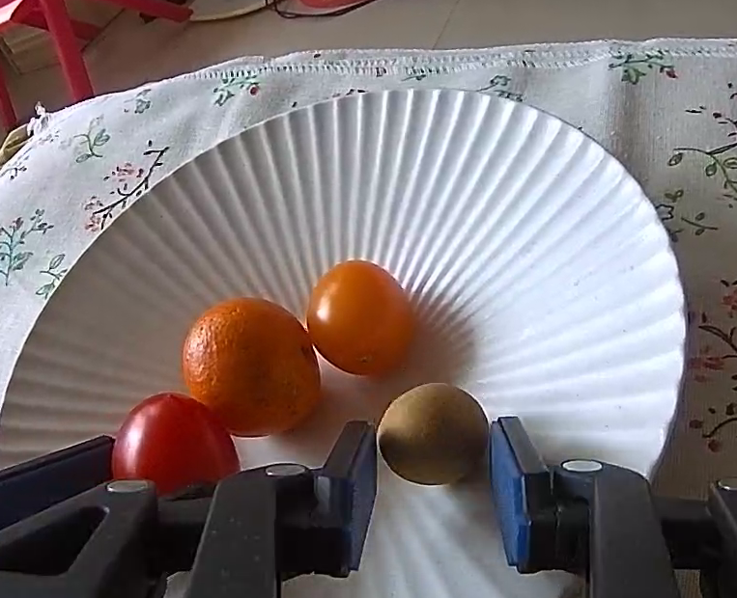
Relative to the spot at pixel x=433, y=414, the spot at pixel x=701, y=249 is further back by 3in.
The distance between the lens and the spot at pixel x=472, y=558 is 6in.
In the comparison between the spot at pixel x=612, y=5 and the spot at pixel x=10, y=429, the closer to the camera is the spot at pixel x=10, y=429.
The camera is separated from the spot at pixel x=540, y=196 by 8in.
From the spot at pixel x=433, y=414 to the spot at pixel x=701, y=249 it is 5in.
